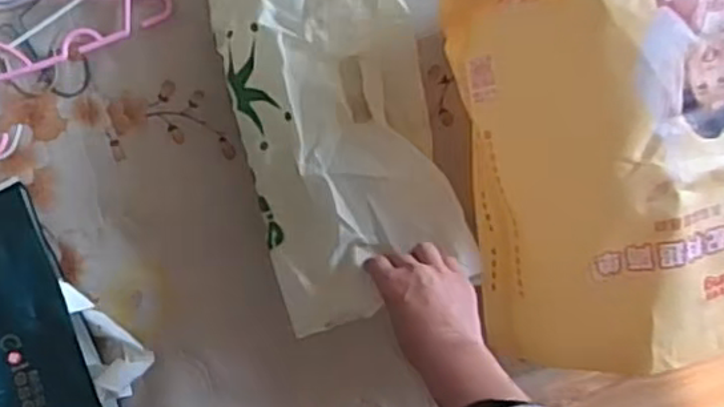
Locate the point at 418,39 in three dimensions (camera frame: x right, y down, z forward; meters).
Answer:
(0.055, -0.174, 0.854)

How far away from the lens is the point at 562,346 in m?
0.764

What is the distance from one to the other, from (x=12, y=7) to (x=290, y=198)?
361 millimetres

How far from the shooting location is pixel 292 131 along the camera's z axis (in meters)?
0.756

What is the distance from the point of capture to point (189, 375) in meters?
0.846

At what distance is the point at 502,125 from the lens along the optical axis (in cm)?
73.9

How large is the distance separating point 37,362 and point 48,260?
107 mm

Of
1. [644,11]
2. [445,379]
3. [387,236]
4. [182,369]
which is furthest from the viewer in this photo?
[182,369]

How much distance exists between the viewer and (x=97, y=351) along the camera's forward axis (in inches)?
31.85

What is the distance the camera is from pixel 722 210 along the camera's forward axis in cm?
72.7

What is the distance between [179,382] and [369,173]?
1.029 feet

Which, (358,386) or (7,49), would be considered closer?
(7,49)

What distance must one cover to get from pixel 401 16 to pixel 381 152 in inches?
5.77

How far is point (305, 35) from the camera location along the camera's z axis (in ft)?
2.469

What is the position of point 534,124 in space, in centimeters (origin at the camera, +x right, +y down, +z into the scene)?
(14.6, -7.0, 72.7)

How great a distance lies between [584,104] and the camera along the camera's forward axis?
2.303ft

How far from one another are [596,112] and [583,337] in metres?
0.202

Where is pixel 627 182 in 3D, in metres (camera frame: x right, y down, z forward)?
(0.215, -0.017, 0.703)

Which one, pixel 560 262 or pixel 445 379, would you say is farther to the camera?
pixel 560 262

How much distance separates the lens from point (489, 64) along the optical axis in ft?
2.397

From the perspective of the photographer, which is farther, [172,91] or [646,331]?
[172,91]

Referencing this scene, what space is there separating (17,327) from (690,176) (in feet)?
2.090

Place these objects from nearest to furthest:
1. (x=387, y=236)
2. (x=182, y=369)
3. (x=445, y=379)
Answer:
(x=445, y=379) → (x=387, y=236) → (x=182, y=369)
